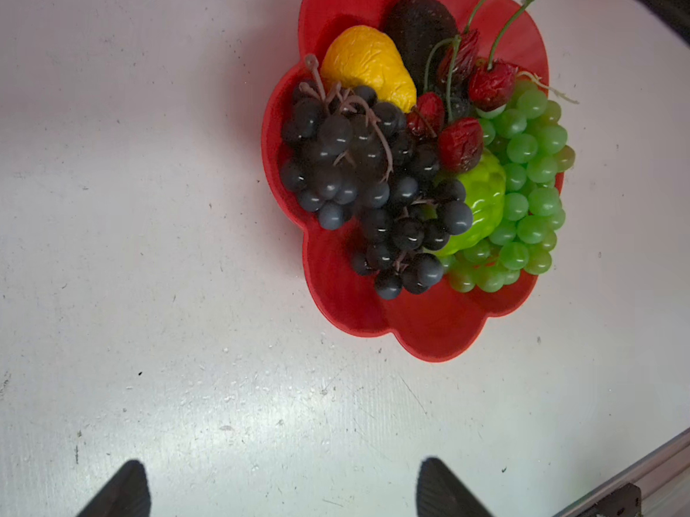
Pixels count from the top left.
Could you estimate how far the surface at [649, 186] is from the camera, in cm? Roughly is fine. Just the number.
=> 52
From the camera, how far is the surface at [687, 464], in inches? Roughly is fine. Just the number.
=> 25
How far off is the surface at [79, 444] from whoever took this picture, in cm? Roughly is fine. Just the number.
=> 20
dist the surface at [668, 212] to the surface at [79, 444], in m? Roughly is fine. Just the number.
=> 0.66
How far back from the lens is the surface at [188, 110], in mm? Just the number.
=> 228
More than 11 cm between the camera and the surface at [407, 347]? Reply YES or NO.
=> YES
